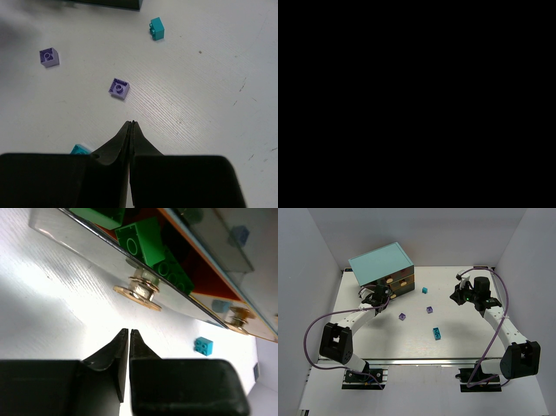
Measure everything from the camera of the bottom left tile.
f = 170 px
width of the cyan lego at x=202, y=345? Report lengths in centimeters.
Probably around 4.0 cm.
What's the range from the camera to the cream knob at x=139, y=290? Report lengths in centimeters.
Around 12.4 cm.
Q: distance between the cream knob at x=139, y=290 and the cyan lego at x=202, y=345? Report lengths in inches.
My estimate is 12.2 in.
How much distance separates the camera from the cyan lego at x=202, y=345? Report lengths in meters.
0.380 m, roughly.
